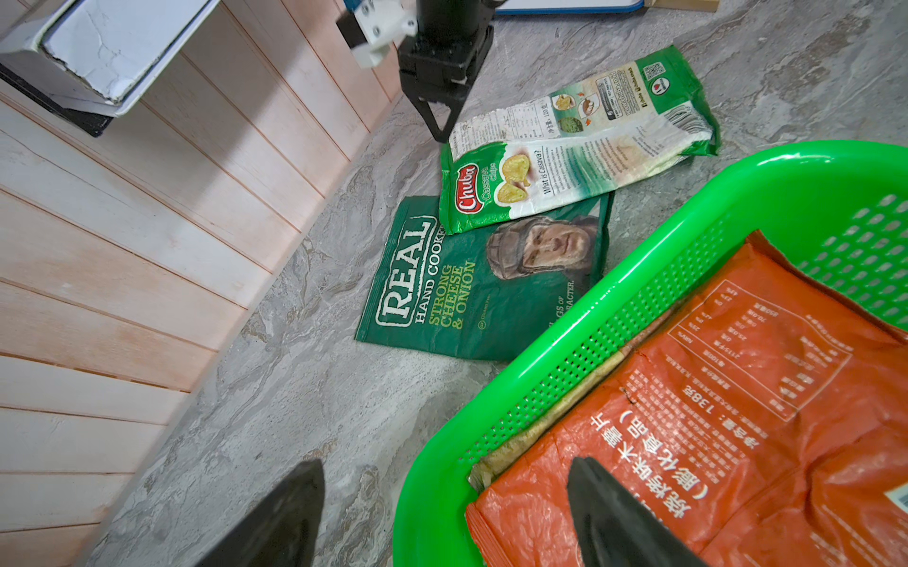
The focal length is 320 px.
Pushing the green basket at (821, 193) to the dark green bag at (468, 294) moves it, in depth from the camera, farther
Since the dark green bag at (468, 294) won't move, the orange-red chip bag at (745, 424) must go to the left in the image to meet it.
Relative to the dark green bag at (468, 294), the green basket at (821, 193) is on the right in the image.
Pushing the dark green bag at (468, 294) to the orange-red chip bag at (745, 424) moves it, in depth from the camera, closer
The way the dark green bag at (468, 294) must go, vertically in the frame, to land at the orange-red chip bag at (745, 424) is down.
Sliding the green basket at (821, 193) over to the dark green bag at (468, 294) would move it in the image in this vertical direction: down.
